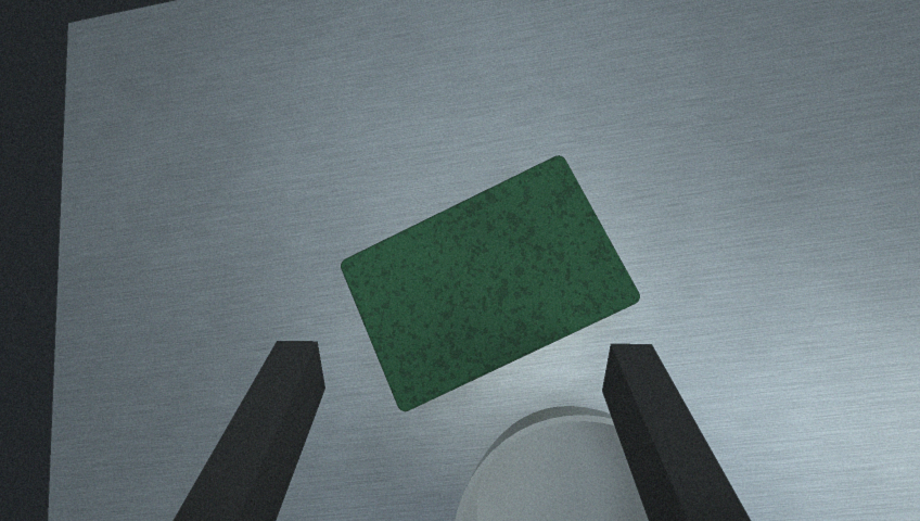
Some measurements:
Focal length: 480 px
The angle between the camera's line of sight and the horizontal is 78°.
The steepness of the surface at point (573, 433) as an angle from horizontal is 0°.
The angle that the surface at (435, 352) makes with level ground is 0°.
